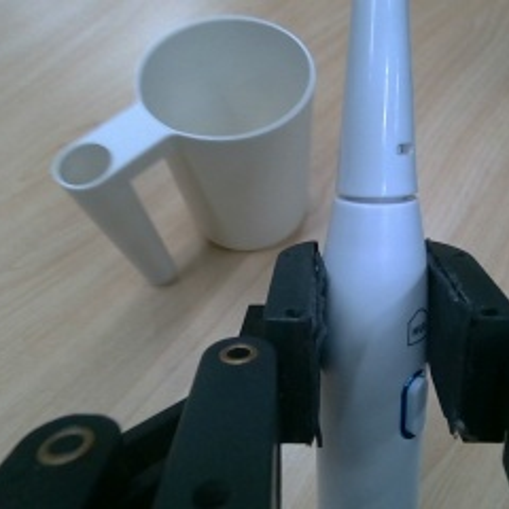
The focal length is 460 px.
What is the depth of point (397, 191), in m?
0.088
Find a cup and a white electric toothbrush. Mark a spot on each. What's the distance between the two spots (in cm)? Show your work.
Cup: at (217, 117), depth ≈ 24.7 cm
White electric toothbrush: at (374, 350), depth ≈ 9.2 cm
Offset across the image ≈ 11.4 cm
Depth offset = 24.7 − 9.2 = 15.5 cm
Straight-line distance = √(offset across the image² + depth offset²) = √(11.4² + 15.5²) = 19.2 cm
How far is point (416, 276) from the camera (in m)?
0.092
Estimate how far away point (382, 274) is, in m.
0.089
